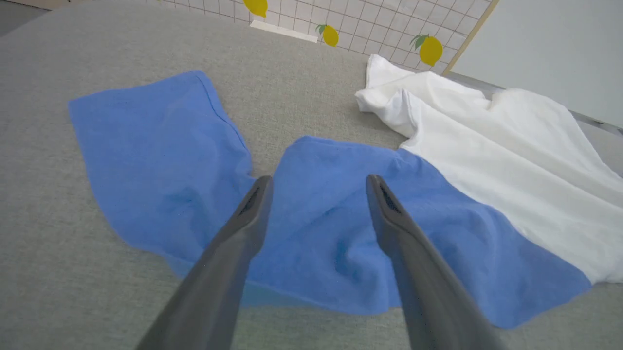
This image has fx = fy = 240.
In this picture, how far from the camera is the point at (x=500, y=66) in centimeters? 98.0
I'd like the distance from the camera to the point at (x=561, y=167). Report lengths in centimeters. 22.5
Need depth of the point at (x=338, y=289) from the camera. Report lengths in centimeters. 13.7
Range to the point at (x=208, y=38) in centimeters? 28.5
Tell me: the point at (x=204, y=155) or the point at (x=567, y=92), which is nearer the camera? point at (x=204, y=155)
Say the depth of the point at (x=551, y=69). Report lengths in centimeters. 95.2
